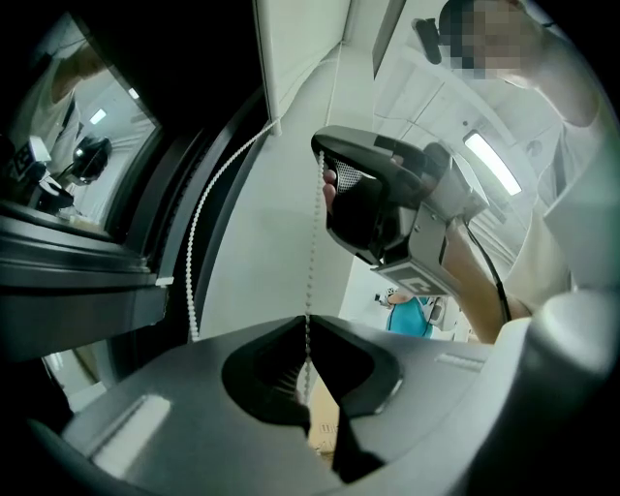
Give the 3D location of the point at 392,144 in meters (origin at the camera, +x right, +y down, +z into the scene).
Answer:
(0.073, -0.087, 0.101)

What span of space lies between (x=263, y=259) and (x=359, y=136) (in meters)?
0.209

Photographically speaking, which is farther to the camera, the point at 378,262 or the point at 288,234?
the point at 288,234

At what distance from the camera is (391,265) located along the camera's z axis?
0.113 m

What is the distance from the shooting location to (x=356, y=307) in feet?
5.766

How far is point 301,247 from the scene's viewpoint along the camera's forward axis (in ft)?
0.770

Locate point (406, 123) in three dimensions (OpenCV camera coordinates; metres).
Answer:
(1.111, -1.382, 1.170)

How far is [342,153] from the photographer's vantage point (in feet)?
0.378

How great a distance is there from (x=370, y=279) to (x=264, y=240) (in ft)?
6.327

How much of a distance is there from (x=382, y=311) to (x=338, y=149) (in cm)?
220.9

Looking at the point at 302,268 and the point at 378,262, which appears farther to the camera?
the point at 302,268

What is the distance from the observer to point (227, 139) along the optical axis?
20.3 centimetres

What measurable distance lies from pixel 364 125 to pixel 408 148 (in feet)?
0.935

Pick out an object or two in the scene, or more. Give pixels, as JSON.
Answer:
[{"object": "strand", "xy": [313, 253]}]

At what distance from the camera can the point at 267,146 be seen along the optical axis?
262mm

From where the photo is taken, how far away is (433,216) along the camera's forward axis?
0.300 ft

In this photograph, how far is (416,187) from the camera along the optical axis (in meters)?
0.103
